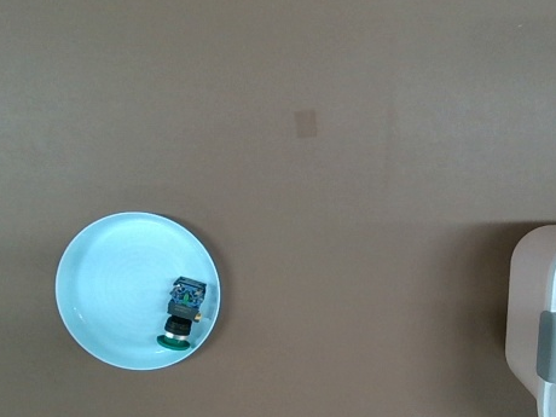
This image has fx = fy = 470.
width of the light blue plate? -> 0.185 metres
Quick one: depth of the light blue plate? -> 0.540 metres
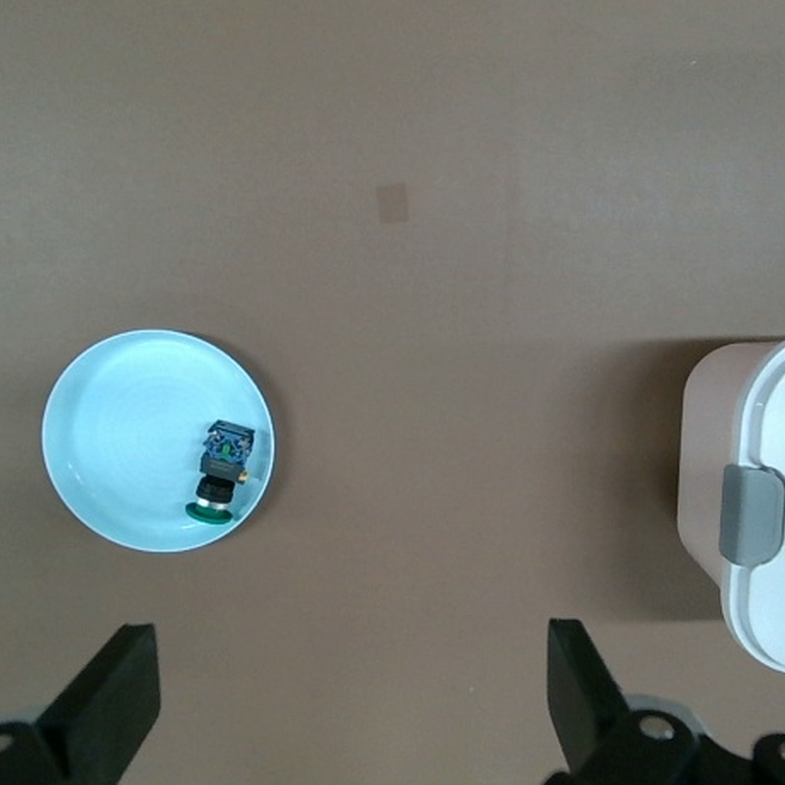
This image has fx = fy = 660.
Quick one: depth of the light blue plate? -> 0.540 metres
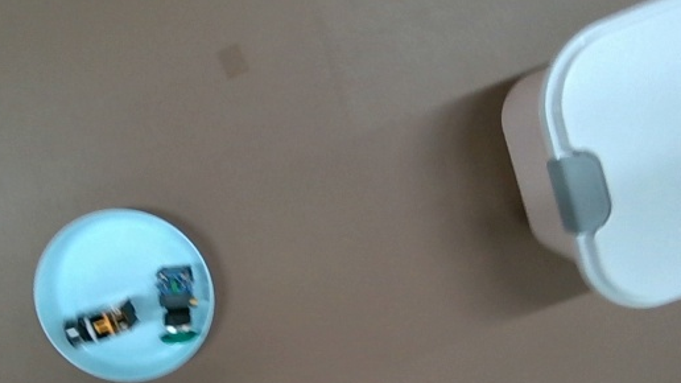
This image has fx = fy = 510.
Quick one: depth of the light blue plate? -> 0.543 metres
